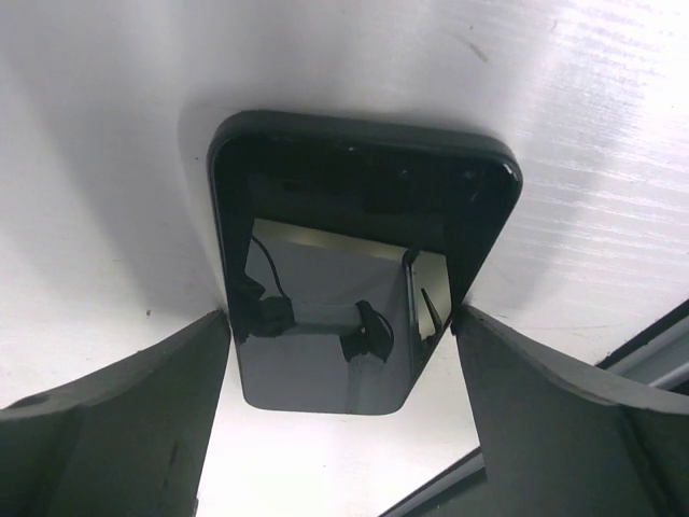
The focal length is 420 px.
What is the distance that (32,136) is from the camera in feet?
0.301

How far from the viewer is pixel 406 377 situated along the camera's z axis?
0.551ft

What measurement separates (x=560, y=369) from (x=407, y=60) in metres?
0.069

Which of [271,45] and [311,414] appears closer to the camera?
[271,45]

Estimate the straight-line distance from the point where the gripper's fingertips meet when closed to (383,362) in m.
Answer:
0.027

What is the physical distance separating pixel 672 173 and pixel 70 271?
16.6 centimetres

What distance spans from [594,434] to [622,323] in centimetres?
10.2

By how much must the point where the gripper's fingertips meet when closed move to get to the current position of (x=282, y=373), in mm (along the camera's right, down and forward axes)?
(-23, 25, 15)

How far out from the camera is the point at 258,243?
11.0 centimetres

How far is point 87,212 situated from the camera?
0.109 meters

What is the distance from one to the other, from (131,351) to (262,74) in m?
0.126

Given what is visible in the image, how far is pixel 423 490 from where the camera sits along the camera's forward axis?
0.325m

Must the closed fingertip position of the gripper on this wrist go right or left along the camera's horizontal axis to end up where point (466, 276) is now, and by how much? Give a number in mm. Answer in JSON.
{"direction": "right", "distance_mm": 36}

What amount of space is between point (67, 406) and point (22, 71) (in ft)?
0.213

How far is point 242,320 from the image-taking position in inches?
5.36

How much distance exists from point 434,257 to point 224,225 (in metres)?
0.056

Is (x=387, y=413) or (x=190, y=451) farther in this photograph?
(x=387, y=413)

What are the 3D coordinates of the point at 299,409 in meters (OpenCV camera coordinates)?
(-0.021, 0.066, 0.191)

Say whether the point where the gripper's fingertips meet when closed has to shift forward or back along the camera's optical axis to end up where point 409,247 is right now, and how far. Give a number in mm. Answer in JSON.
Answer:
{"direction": "back", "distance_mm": 37}

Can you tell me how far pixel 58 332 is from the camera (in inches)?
5.99

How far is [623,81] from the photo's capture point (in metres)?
0.083

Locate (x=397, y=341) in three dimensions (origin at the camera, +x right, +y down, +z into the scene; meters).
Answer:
(0.018, 0.027, 0.148)

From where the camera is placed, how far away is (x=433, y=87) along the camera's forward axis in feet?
0.275

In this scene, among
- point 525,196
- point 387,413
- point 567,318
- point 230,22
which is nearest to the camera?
point 230,22

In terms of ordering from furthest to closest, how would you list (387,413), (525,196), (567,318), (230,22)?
(387,413), (567,318), (525,196), (230,22)

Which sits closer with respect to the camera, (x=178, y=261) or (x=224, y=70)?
(x=224, y=70)

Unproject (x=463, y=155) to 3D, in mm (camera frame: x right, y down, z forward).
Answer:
(25, -23, 88)
